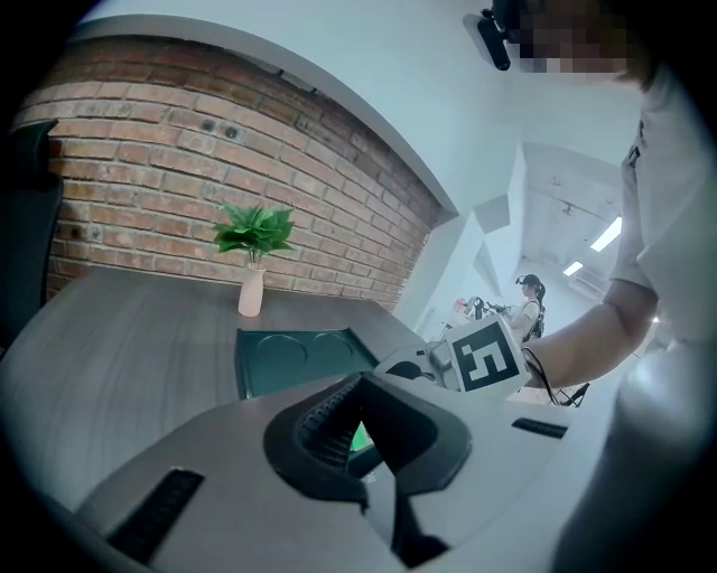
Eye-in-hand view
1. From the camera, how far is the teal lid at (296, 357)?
approx. 0.258 m
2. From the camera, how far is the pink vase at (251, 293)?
approx. 0.375 m
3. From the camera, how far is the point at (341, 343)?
approx. 0.349 m
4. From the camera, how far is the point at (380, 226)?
approx. 0.739 m
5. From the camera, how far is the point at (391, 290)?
approx. 1.003 m
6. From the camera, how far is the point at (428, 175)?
approx. 0.617 m
